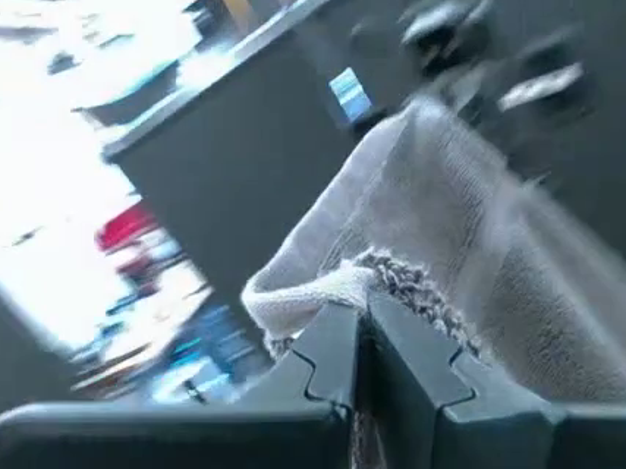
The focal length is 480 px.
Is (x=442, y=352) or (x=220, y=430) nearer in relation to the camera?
(x=220, y=430)

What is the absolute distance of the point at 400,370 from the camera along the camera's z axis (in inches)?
2.93

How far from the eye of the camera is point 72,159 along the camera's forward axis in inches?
94.10

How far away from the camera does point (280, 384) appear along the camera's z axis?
64mm

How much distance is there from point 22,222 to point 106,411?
2825 millimetres

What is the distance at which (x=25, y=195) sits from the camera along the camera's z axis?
243.6 cm

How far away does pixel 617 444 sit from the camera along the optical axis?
0.114 ft

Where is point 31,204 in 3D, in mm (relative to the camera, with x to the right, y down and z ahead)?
(-1442, -154, 2438)

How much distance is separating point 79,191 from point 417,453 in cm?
264.7

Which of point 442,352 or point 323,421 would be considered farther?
point 442,352

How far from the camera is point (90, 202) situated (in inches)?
95.22

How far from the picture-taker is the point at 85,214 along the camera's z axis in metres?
2.430

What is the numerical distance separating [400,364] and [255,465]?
0.043 m

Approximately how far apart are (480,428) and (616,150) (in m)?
1.384

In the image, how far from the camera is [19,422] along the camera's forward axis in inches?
1.35

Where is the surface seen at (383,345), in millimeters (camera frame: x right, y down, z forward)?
(13, 20, 84)

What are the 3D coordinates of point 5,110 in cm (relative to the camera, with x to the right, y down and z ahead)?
(-154.6, -62.2, 238.5)

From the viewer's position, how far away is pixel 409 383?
0.071 metres

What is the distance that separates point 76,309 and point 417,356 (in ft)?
8.752

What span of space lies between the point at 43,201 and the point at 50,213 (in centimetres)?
7.0
